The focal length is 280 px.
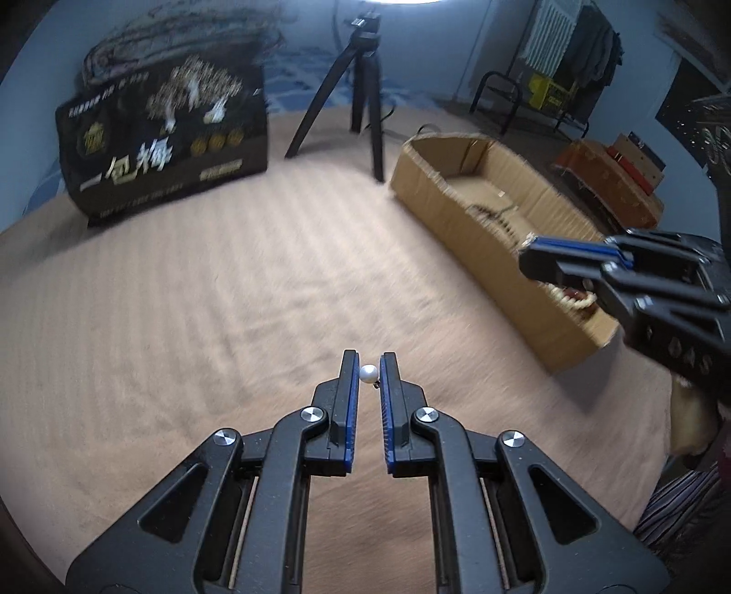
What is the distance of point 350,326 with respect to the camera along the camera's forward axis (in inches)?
7.97

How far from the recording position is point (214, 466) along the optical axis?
5.3 centimetres

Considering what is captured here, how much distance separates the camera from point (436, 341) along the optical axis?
206mm

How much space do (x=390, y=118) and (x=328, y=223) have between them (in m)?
0.313

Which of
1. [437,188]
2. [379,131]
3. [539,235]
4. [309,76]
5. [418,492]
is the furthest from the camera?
[309,76]

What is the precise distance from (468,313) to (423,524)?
16.8 centimetres

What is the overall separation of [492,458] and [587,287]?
8.3 cm

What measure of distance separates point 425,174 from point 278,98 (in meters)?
0.440

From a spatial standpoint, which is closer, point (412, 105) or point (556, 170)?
point (412, 105)

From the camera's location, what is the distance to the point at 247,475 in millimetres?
64

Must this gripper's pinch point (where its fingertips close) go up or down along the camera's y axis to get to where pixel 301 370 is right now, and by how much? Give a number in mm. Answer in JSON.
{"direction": "down", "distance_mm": 20}

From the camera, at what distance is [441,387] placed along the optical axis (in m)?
0.186

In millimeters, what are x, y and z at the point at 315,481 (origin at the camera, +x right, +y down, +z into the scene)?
(-30, 115, 137)

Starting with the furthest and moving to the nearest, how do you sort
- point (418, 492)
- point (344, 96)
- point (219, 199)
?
point (344, 96) → point (219, 199) → point (418, 492)

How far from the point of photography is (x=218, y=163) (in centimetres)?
24.6

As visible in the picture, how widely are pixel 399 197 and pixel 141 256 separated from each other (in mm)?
266

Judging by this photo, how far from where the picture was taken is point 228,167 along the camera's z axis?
0.846ft

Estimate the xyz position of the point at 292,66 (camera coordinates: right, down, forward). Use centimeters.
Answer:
(-23.3, -69.2, 65.6)

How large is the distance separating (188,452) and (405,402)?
0.147 meters

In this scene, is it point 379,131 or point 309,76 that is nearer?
point 379,131

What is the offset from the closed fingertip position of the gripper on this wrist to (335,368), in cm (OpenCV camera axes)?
(-2.1, 1.9, 5.1)

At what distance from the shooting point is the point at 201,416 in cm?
14.4

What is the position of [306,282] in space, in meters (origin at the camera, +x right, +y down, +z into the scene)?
(-0.047, -0.005, 0.217)

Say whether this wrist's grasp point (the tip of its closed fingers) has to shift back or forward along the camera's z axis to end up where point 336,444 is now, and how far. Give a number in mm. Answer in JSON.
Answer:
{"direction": "back", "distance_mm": 59}

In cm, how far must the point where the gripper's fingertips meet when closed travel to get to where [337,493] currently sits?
9.0

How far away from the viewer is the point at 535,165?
1310 mm
